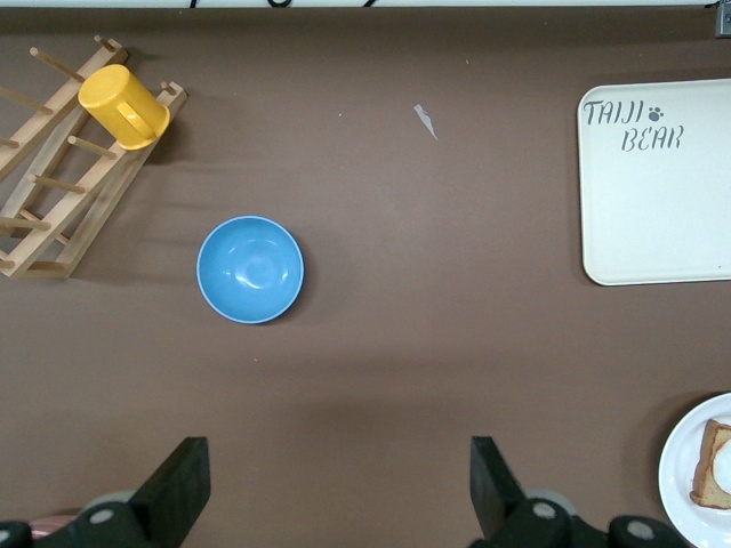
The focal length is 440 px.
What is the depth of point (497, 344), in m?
0.591
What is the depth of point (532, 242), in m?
0.588
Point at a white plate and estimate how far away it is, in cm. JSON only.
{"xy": [704, 525], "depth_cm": 57.3}
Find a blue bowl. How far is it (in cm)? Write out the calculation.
Pixel: (249, 257)
Edges: (197, 270), (303, 270)
Size in the image = 303 - 197 = 106 px
Physical size ≈ 13.4 cm
Depth = focal length × physical size / size in the image = 440 × 13.4 / 106 = 55.6 cm
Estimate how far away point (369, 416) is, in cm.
59.7
